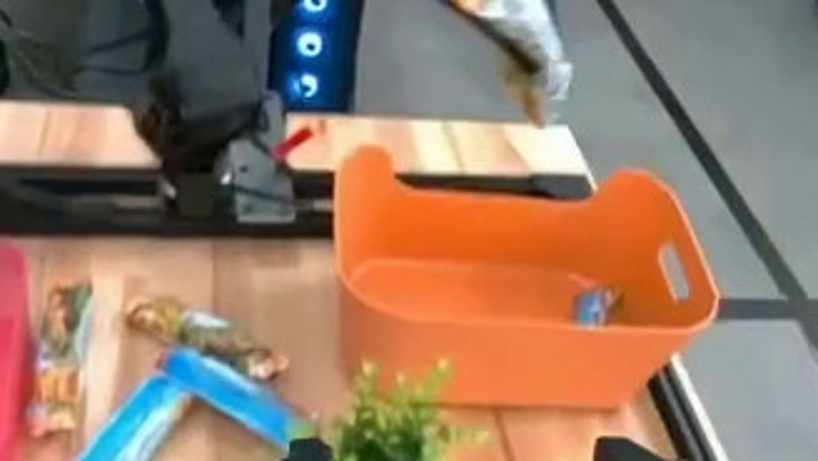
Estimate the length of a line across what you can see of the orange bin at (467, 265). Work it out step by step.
True size ≈ 30.0 cm
Edges: (337, 268), (717, 304)
Size in the image = √((717 - 337)² + (304 - 268)²) = 382 px
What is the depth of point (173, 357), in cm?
57.8
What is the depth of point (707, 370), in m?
1.865
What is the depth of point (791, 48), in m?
3.058
